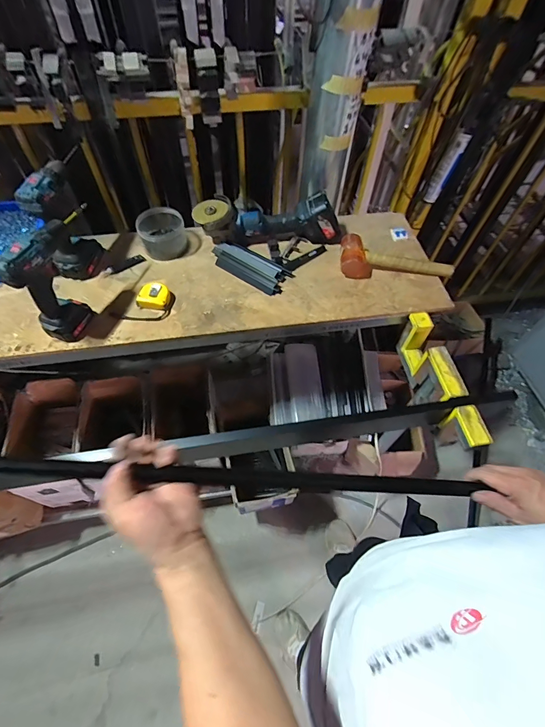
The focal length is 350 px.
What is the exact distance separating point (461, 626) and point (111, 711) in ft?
4.586

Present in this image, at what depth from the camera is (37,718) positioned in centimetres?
111.0

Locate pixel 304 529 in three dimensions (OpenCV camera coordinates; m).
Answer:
(0.129, 0.664, 1.415)

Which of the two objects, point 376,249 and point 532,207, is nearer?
point 376,249

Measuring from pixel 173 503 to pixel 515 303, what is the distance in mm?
2160

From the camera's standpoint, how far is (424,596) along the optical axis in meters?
0.298

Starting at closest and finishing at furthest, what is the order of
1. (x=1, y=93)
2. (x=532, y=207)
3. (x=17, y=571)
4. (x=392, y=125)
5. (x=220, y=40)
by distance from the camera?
(x=1, y=93), (x=220, y=40), (x=17, y=571), (x=392, y=125), (x=532, y=207)

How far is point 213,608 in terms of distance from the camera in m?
0.352

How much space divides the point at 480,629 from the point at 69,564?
1.503 metres

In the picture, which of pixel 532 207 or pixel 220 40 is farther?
pixel 532 207

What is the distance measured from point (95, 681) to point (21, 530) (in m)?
0.545

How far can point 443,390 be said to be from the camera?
30.33 inches

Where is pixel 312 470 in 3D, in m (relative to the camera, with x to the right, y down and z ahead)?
(0.159, 0.418, 1.390)

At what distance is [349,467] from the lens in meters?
1.399

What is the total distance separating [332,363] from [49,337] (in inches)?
32.54

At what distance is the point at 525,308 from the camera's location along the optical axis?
202.8 cm

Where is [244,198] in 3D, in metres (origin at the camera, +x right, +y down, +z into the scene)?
(-0.091, -0.545, 1.168)

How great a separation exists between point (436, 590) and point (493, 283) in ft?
6.799

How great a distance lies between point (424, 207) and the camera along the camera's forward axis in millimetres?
1209

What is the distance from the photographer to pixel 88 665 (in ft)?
3.858

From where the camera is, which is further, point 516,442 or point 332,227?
point 516,442

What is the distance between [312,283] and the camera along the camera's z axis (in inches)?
35.28

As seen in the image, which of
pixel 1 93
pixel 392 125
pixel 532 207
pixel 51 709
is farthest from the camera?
pixel 532 207
